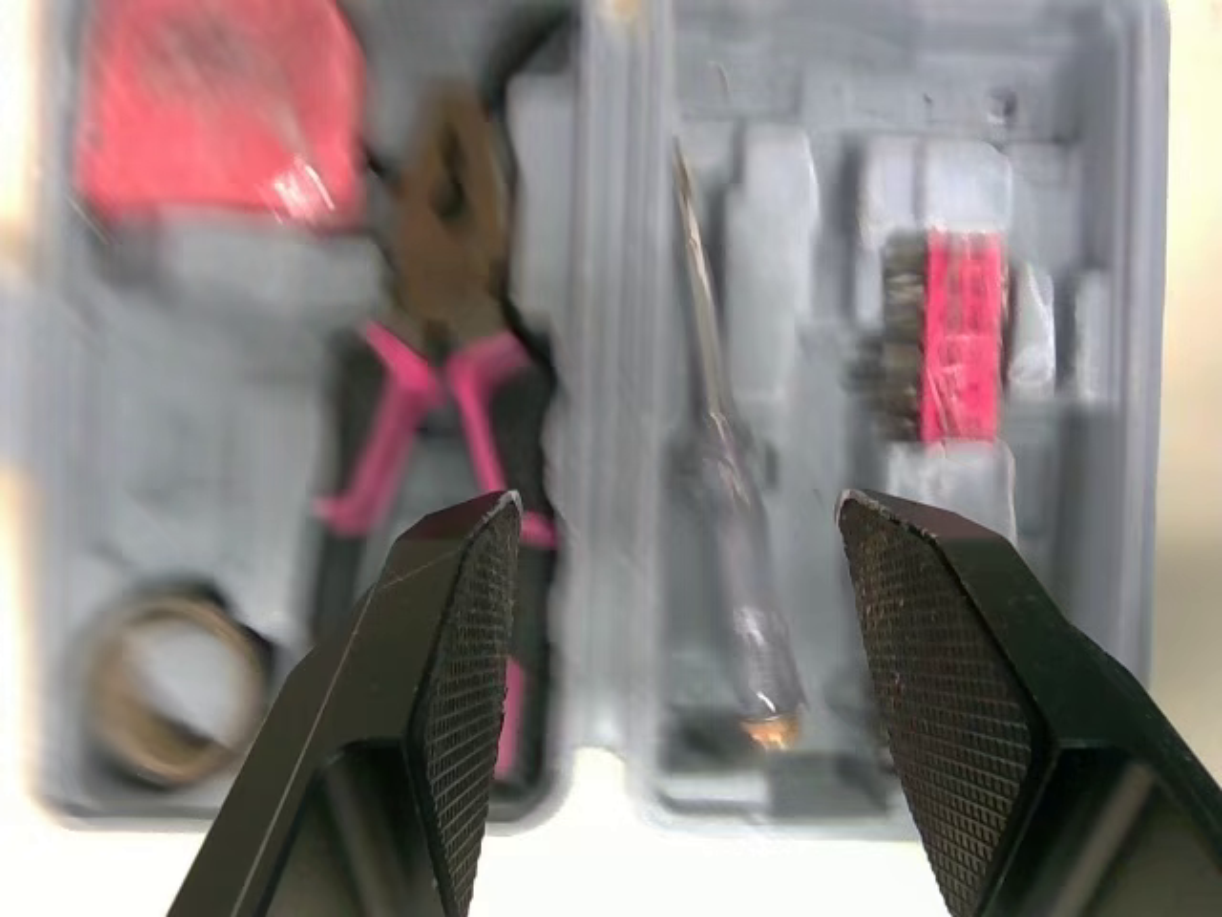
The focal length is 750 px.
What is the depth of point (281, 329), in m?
0.166
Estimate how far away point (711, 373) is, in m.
0.168
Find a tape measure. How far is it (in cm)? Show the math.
Position in the image: (220, 106)
Edge pixels: (82, 105), (361, 113)
Size in pixels = √((361 − 82)² + (113 − 105)²) = 279 px
Actual size ≈ 5.7 cm
Distance = focal length × actual size ÷ size in pixels = 750 × 5.7 ÷ 279 = 15.3 cm
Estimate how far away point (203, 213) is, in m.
0.163
